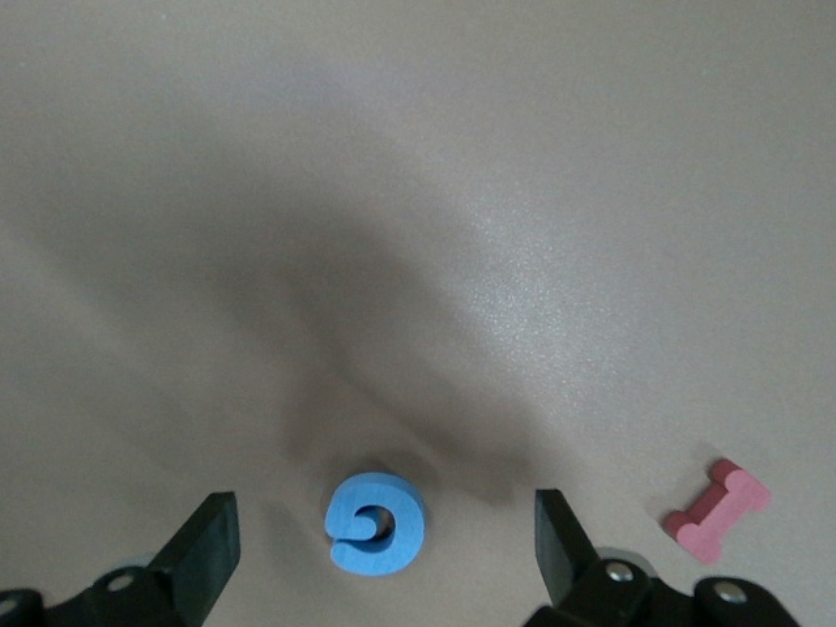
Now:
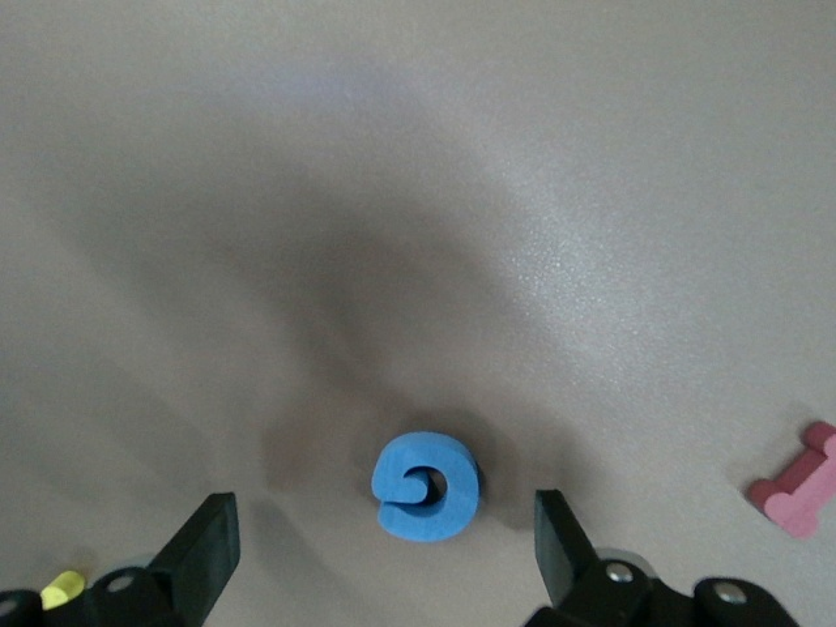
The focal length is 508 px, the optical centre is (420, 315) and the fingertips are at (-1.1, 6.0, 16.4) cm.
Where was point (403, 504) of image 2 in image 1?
[354, 541]
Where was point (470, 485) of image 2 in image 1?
[416, 521]
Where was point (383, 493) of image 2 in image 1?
[335, 530]
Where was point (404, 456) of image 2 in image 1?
[355, 496]
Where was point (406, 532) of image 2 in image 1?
[357, 567]
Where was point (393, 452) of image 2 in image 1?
[345, 493]
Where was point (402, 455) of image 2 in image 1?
[354, 495]
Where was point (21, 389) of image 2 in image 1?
out of view
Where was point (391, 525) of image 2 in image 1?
[343, 561]
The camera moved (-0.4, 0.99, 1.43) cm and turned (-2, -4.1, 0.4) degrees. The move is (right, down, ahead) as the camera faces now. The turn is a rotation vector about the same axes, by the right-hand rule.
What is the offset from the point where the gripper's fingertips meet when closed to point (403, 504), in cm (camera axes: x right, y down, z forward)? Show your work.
In image 1: (354, 541)
Lens distortion: small
With the camera's turn undone = (354, 541) rotated by (2, 4.1, -0.4) degrees = (393, 519)
Disparity in y = 519 − 504 = 15 px
Pixels from centre = 519 − 315 = 204 px
Depth = (focal length × move down − pixels from centre × move ahead) ÷ disparity = (508 × 0.99 − 204 × 1.43) ÷ 15 = (502.92 − 291.72) ÷ 15 = 211.2 ÷ 15 = 14.1 cm
Right of the camera = (x − centre x) × depth ÷ focal length = (403 − 420) × 14.1 ÷ 508 = -0.5 cm
Down from the camera = (y − centre y) × depth ÷ focal length = (504 − 315) × 14.1 ÷ 508 = 5.2 cm
From the fingertips = (right, down, depth) − fingertips = (-0.5, 5.2, 14.1) − (-1.1, 6.0, 16.4) = (0.6, -0.8, -2.3) cm
Is that point where the fingertips would close? yes
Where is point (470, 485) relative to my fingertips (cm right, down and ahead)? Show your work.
In image 1: (416, 521)
Lens distortion: small, but there's too little parallax to triangulate reliably
Estimated depth ≈ 14.4 cm
Right of the camera = (x − centre x) × depth ÷ focal length = (470 − 420) × 14.4 ÷ 508 = 1.4 cm
Down from the camera = (y − centre y) × depth ÷ focal length = (485 − 315) × 14.4 ÷ 508 = 4.8 cm
From the fingertips = (right, down, depth) − fingertips = (1.4, 4.8, 14.4) − (-1.1, 6.0, 16.4) = (2.5, -1.2, -2.0) cm
Is that point where the fingertips would close? maybe
